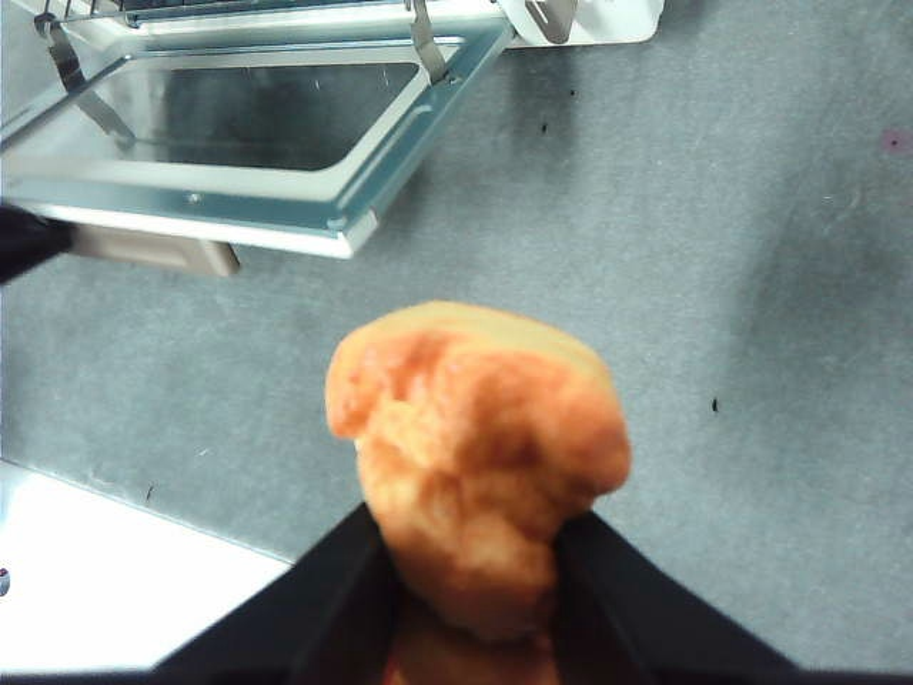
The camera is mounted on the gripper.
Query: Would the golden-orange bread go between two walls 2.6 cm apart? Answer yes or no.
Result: No
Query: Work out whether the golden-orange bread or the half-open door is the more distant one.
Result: half-open door
